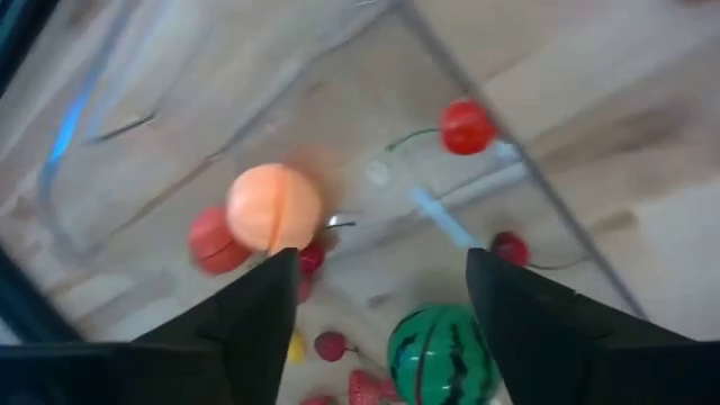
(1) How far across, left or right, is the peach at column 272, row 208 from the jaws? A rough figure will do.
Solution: Close to 6 cm left.
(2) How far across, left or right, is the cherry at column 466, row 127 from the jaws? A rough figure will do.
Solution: Close to 4 cm right.
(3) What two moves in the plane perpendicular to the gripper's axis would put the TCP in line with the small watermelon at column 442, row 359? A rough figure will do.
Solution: Move 3 cm right and 8 cm down.
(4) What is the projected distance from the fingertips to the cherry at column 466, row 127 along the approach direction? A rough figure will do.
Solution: Around 7 cm to go.
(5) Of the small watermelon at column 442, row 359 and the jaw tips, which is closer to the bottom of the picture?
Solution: The small watermelon at column 442, row 359 is nearer the bottom of the picture than the jaw tips.
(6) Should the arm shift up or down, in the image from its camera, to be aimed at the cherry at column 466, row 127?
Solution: Up, as the camera sees it.
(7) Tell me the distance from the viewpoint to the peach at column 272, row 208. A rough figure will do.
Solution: I'd estimate 19 cm.
